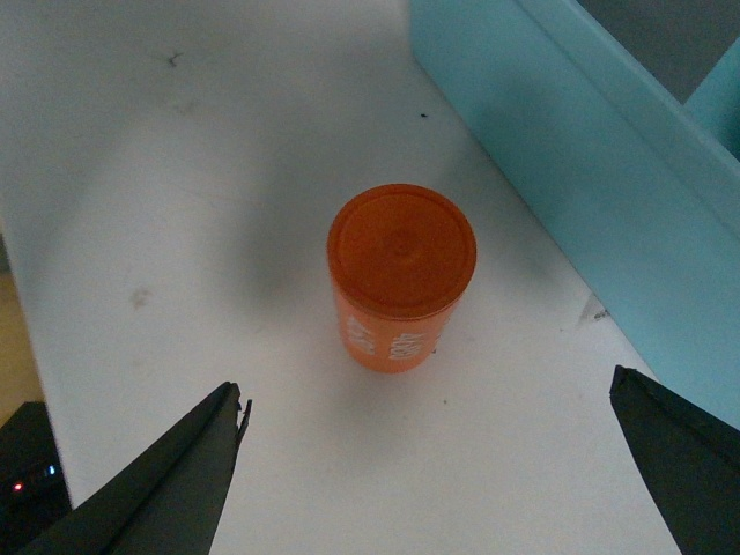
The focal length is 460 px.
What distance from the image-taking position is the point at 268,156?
248 mm

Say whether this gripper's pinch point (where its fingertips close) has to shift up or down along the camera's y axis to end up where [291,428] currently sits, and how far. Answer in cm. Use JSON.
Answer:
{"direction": "down", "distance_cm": 4.0}

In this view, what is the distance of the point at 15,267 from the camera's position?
0.724ft

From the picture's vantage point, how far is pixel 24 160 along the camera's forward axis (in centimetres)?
24.5

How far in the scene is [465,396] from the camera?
0.676 feet

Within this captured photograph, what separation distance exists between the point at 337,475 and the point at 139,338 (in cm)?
10.8

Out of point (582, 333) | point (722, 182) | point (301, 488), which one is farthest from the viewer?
point (582, 333)

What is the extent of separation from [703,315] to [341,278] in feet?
0.424

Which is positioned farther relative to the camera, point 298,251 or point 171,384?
point 298,251

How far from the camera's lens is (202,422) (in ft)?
0.276

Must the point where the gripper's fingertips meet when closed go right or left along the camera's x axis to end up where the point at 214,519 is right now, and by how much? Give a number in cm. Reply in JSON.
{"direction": "left", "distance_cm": 3.8}

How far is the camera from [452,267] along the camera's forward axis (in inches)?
5.54

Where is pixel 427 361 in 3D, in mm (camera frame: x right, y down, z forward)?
(26, 36, 212)

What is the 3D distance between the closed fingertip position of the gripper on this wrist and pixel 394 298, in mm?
41

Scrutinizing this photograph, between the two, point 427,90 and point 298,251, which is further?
point 427,90

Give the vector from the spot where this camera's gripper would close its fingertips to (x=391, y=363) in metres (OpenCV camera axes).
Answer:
(0.001, 0.010, 0.087)

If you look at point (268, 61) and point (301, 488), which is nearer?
point (301, 488)

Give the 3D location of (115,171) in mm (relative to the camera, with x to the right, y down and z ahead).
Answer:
(-135, -59, 242)

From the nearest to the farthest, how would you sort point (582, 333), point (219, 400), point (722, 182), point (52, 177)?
1. point (219, 400)
2. point (722, 182)
3. point (582, 333)
4. point (52, 177)

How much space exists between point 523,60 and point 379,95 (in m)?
0.104

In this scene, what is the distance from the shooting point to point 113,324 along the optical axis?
21.1 centimetres

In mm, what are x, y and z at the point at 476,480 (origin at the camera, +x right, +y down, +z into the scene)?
(45, 83, 193)

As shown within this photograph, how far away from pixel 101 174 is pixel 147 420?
0.134 metres

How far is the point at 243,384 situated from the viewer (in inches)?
7.99

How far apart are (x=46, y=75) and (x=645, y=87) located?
12.19 inches

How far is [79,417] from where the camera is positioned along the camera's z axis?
194 mm

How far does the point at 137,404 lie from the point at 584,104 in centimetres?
21.6
